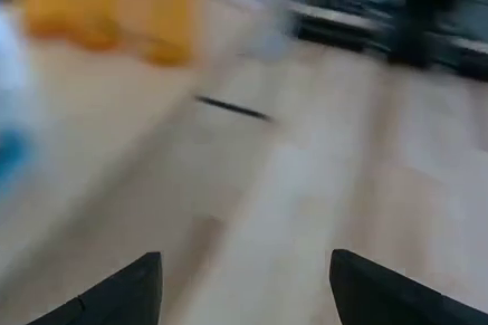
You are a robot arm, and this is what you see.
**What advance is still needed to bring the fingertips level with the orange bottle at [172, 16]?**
145 millimetres

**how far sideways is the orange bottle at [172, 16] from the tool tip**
35 millimetres to the left

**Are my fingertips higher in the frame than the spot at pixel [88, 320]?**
yes

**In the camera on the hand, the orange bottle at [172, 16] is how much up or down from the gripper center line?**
89 millimetres up

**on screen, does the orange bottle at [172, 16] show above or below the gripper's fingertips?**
above

